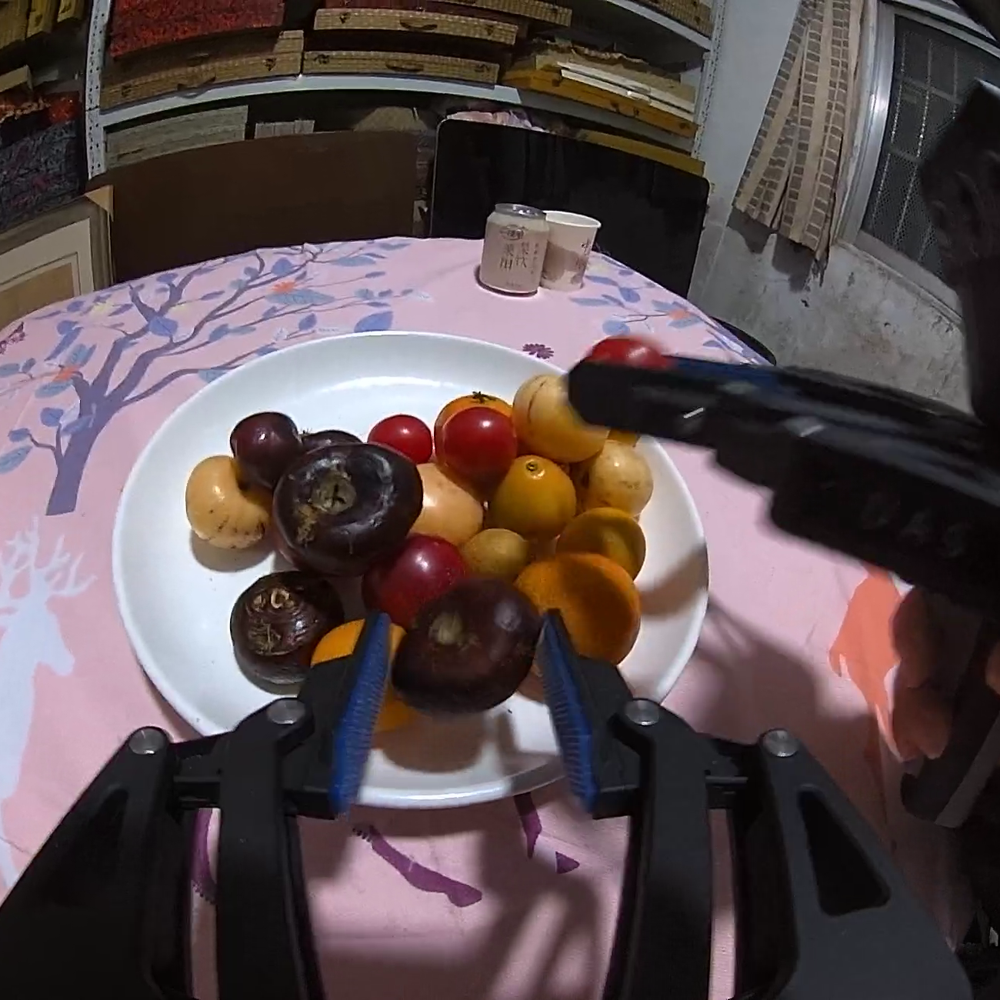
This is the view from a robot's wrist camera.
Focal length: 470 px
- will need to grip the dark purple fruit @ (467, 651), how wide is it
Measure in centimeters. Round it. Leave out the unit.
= 3
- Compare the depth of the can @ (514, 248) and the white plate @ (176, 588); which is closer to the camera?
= white plate
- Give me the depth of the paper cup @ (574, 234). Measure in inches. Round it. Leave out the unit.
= 17
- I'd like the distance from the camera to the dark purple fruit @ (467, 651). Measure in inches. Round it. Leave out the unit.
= 4
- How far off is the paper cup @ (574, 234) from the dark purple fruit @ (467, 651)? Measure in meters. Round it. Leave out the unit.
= 0.47
